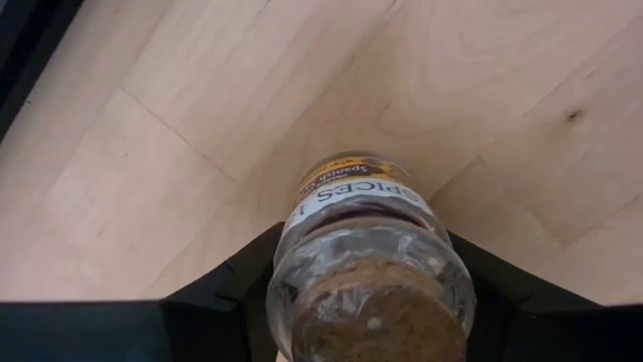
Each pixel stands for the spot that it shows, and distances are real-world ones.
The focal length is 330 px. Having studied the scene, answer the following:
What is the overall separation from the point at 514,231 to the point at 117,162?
13.0 centimetres

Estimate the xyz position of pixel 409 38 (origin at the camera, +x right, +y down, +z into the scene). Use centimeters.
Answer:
(2.3, -3.9, 8.8)

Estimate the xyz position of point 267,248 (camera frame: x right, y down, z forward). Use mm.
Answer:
(-14, 16, 82)

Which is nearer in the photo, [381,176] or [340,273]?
[340,273]

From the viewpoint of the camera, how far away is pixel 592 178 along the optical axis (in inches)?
3.92

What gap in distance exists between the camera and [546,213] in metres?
0.104

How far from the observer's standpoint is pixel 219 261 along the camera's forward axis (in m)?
0.112

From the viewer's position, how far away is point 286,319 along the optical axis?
0.061 metres

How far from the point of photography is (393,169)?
8.9 centimetres

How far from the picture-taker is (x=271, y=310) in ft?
0.210

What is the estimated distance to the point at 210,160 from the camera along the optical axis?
10.0 centimetres

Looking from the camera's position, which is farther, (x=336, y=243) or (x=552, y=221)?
(x=552, y=221)

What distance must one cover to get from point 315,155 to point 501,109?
0.056 metres

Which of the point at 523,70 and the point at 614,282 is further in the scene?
the point at 614,282

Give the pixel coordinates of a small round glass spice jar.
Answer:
[367, 266]

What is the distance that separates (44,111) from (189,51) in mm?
49

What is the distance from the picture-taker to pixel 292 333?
58 millimetres

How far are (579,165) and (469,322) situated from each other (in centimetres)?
6.9
